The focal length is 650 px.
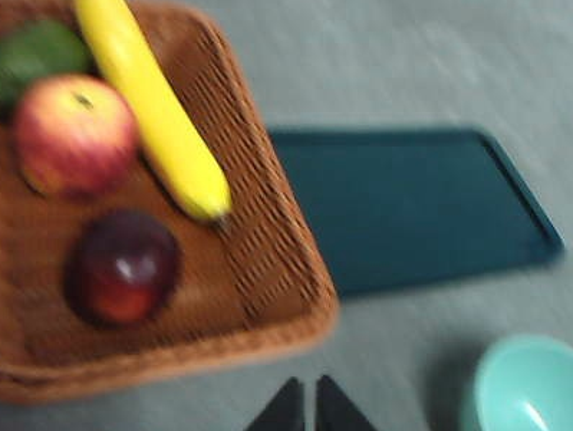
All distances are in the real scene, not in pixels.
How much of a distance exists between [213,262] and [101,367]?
0.13 m

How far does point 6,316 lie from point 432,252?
0.31 meters

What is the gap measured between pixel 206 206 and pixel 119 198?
0.06 metres

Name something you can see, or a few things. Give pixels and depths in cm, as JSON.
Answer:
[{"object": "flat dark tray", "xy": [408, 210], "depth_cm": 53.4}]

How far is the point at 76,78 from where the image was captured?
399 mm

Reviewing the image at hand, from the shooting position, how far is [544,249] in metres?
0.56

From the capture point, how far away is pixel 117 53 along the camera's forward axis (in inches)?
17.16

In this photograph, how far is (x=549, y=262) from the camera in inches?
21.76

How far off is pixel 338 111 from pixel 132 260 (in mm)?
302

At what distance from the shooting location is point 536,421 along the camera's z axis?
44.3 cm

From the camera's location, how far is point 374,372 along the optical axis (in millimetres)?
430

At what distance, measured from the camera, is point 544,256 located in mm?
553

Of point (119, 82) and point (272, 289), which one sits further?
point (119, 82)

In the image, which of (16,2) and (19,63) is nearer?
(19,63)

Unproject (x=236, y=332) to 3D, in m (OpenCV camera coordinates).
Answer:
(-0.031, 0.073, 0.403)

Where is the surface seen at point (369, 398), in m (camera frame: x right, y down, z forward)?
(0.054, 0.119, 0.417)

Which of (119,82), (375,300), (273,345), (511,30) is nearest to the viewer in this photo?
(273,345)

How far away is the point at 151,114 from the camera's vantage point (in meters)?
0.43
